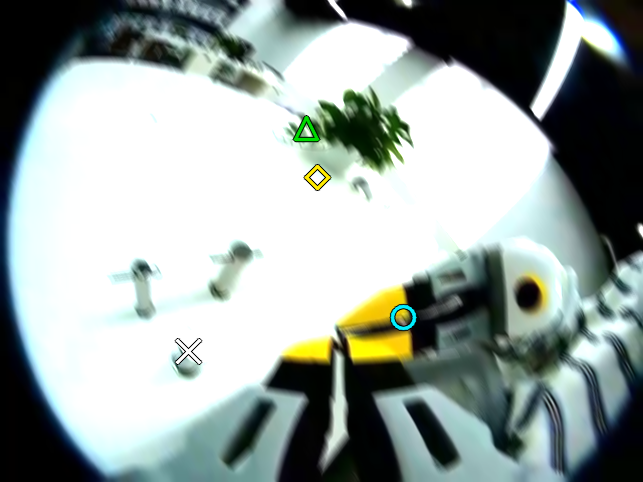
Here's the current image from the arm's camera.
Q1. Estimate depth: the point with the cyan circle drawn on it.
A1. 128 millimeters

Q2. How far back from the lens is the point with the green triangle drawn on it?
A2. 650 millimeters

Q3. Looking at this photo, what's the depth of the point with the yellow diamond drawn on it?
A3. 608 millimeters

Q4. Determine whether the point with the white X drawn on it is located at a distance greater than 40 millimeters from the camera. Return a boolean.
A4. true

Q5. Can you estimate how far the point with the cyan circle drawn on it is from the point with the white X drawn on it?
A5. 132 millimeters

